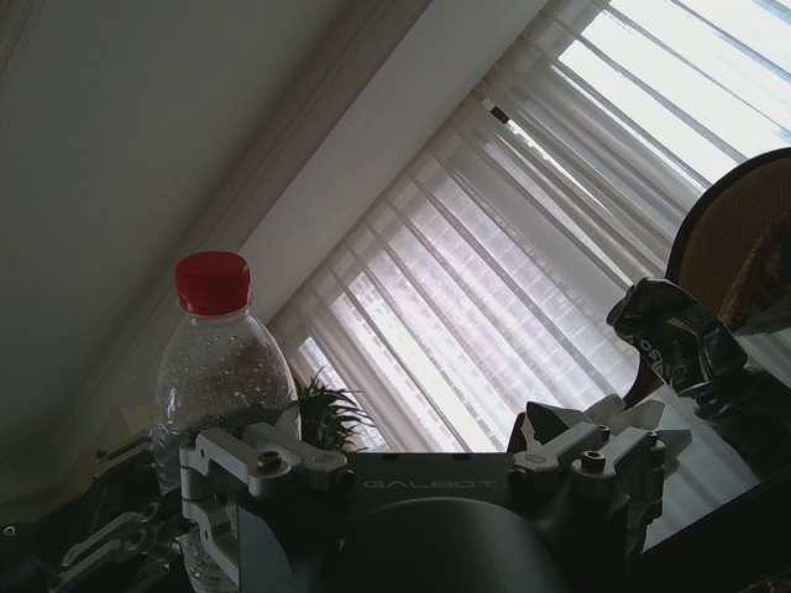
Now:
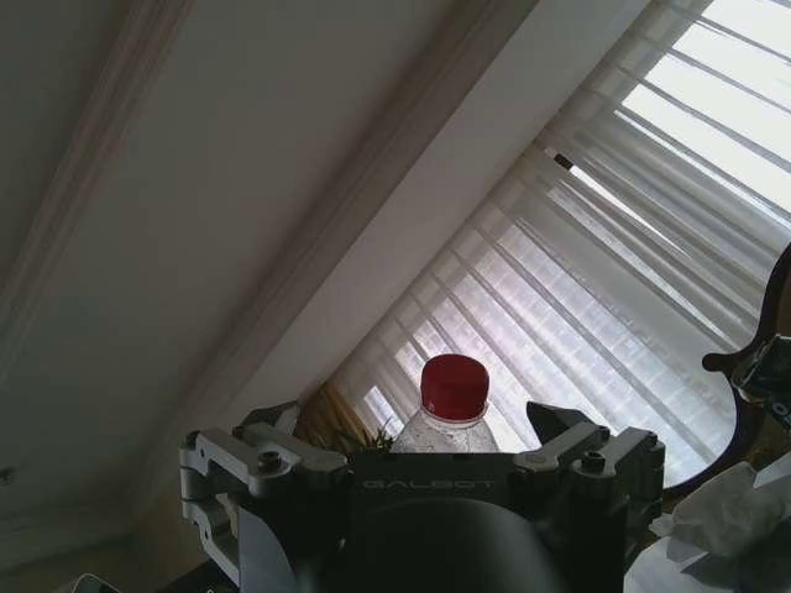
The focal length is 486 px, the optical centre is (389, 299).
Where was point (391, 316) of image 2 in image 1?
[326, 267]
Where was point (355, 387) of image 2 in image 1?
[290, 338]
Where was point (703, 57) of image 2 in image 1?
[637, 17]
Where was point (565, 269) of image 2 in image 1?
[501, 227]
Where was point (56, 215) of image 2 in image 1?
out of view
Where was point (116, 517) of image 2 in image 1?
[38, 472]
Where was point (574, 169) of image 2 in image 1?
[510, 124]
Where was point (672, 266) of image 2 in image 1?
[596, 222]
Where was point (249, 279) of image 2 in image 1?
[174, 225]
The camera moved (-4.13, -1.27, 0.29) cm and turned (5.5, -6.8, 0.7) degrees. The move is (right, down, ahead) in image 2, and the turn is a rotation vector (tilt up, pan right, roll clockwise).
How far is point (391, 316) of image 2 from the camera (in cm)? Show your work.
Same point in image 1: (326, 267)
Lens distortion: small
Corrected for the turn = (326, 267) rotated by (-5.5, 6.8, -0.7) degrees = (384, 314)
Shift in x = 384 - 391 = -7 px, too small to triangulate
Depth by eye ≈ 313.7 cm
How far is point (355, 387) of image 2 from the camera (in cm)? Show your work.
Same point in image 1: (290, 338)
Lens distortion: small
Corrected for the turn = (290, 338) rotated by (-5.5, 6.8, -0.7) degrees = (349, 385)
Shift in x = 349 - 355 = -6 px, too small to triangulate
Depth by eye ≈ 325.1 cm
